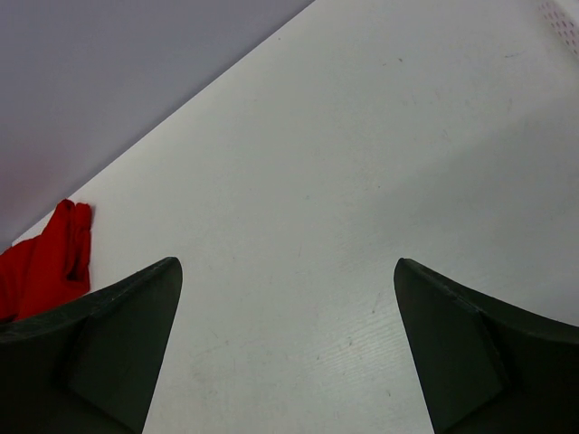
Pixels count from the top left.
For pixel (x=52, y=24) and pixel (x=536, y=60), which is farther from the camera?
It would be pixel (x=52, y=24).
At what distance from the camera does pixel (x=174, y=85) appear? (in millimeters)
I'd say 548 mm.
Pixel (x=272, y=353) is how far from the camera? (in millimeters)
It's roughly 367 mm from the lens.
